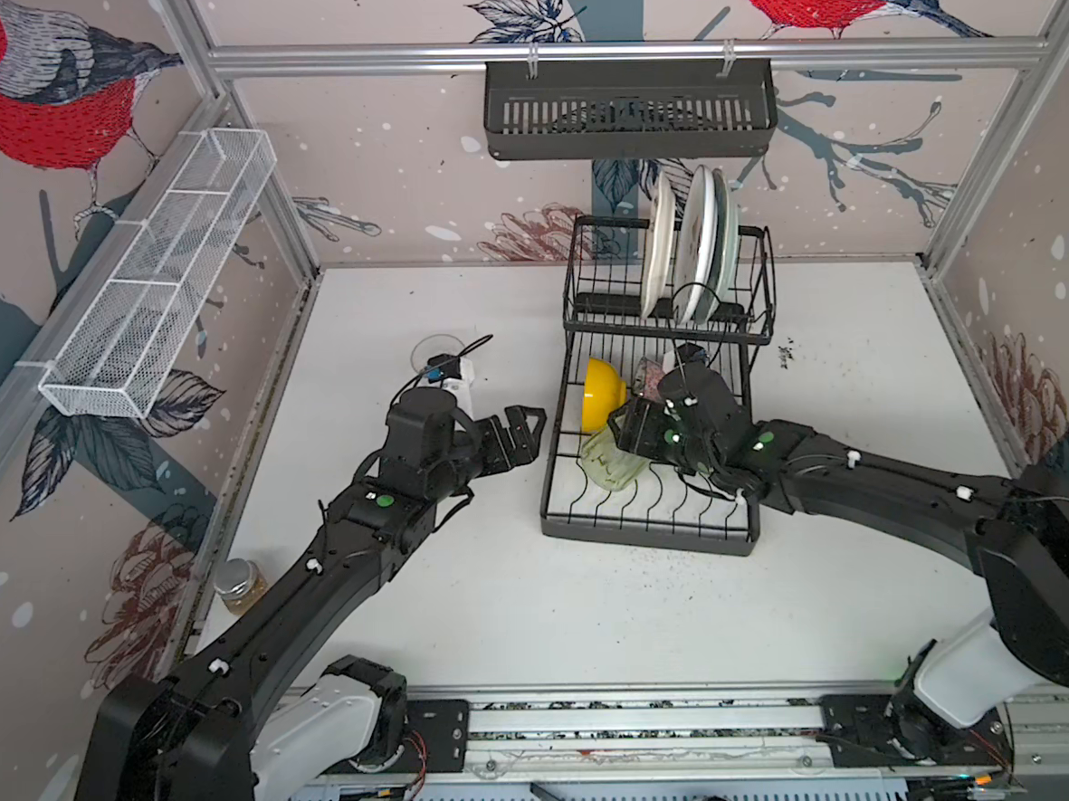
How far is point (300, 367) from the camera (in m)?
1.100
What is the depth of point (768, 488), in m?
0.619
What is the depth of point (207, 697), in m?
0.420
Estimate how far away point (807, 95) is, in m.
1.029
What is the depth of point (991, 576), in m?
0.449
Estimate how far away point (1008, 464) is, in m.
0.988
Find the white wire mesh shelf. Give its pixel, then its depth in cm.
(169, 261), 81.1 cm
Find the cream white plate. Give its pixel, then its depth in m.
(659, 244), 0.758 m
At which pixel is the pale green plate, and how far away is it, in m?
(727, 215), 0.754 m
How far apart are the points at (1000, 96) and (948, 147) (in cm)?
10.3
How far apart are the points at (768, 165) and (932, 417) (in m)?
0.488
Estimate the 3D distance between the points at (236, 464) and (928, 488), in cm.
97.3
